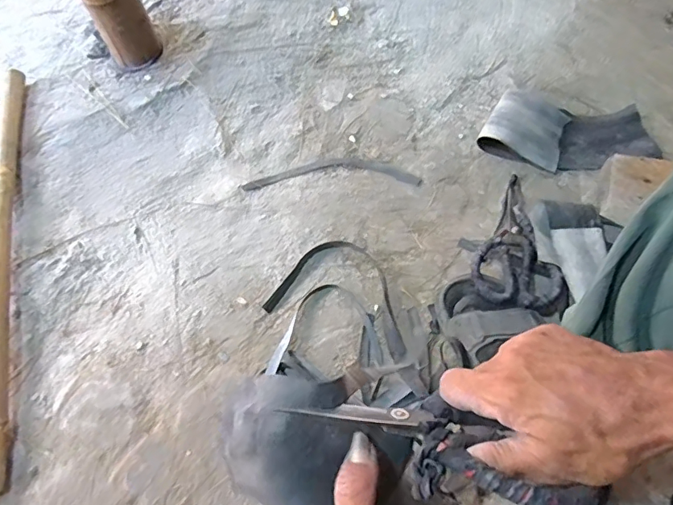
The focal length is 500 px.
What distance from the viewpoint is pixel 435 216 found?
0.734 meters

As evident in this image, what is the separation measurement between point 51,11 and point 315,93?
1.071 metres

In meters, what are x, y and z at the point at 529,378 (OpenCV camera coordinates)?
(0.115, 0.075, 0.301)

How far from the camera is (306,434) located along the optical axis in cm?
32.7

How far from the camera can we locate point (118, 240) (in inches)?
30.28

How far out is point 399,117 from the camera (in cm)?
81.5

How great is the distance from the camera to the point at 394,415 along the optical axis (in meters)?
0.324

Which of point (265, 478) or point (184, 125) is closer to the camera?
point (265, 478)

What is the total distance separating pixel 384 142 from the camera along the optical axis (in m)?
0.798

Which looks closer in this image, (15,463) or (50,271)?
(15,463)

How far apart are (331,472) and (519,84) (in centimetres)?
71.4

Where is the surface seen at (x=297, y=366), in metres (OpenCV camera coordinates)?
(-0.050, 0.147, 0.646)

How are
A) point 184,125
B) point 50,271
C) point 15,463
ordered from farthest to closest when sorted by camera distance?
point 184,125, point 50,271, point 15,463

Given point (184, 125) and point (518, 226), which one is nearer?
point (518, 226)

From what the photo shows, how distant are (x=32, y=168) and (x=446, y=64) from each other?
2.328 feet

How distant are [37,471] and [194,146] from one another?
0.512 metres

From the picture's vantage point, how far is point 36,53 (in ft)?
4.411

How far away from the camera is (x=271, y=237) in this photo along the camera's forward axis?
74.1 cm

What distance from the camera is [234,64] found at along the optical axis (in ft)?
2.868

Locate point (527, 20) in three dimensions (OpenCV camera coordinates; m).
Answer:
(0.331, -0.401, 0.871)

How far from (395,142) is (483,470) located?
593mm

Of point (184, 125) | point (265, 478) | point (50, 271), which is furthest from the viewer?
point (184, 125)

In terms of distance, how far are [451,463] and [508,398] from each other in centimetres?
5.1
